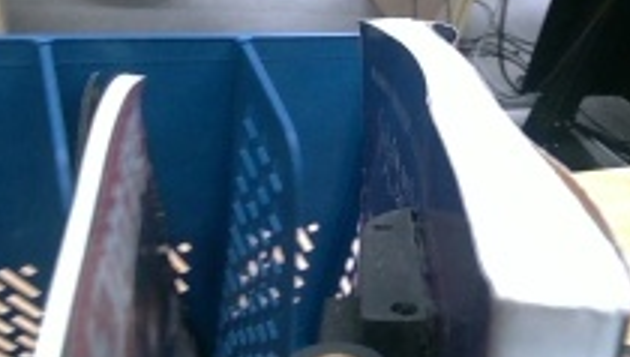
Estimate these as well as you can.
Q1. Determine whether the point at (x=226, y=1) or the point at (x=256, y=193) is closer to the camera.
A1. The point at (x=256, y=193).

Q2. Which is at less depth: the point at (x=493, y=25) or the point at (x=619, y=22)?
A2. The point at (x=619, y=22).

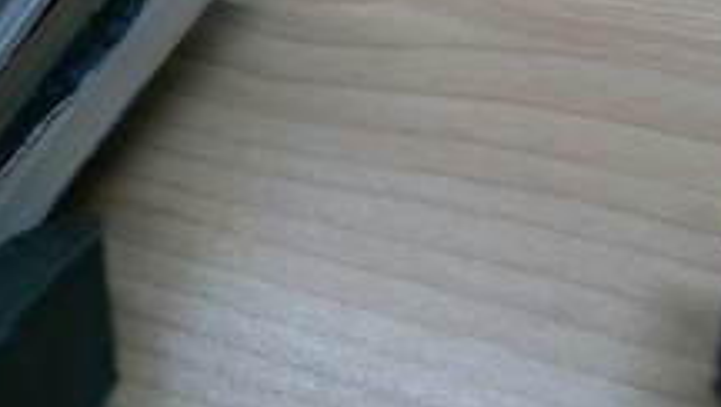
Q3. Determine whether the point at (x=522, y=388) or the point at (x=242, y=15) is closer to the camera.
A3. The point at (x=522, y=388).

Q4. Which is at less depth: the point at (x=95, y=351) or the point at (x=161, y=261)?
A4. The point at (x=95, y=351).

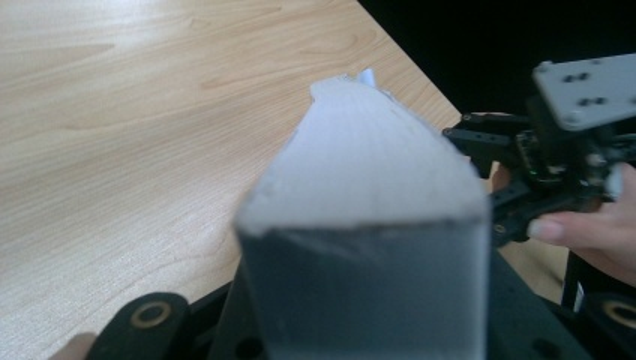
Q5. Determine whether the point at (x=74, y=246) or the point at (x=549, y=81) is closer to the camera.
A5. The point at (x=74, y=246).

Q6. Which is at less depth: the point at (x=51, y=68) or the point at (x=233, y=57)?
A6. The point at (x=51, y=68).

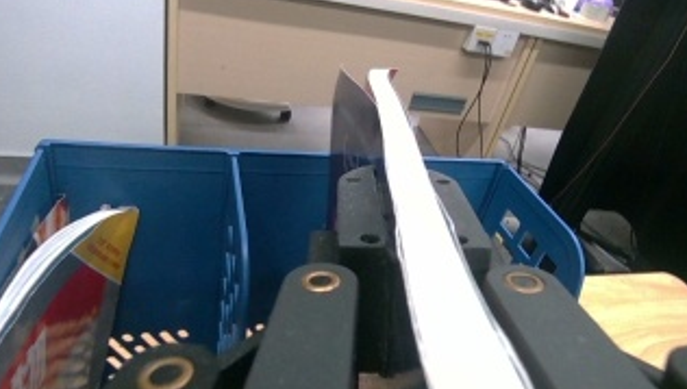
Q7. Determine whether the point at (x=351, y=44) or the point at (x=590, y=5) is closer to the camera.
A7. The point at (x=351, y=44).

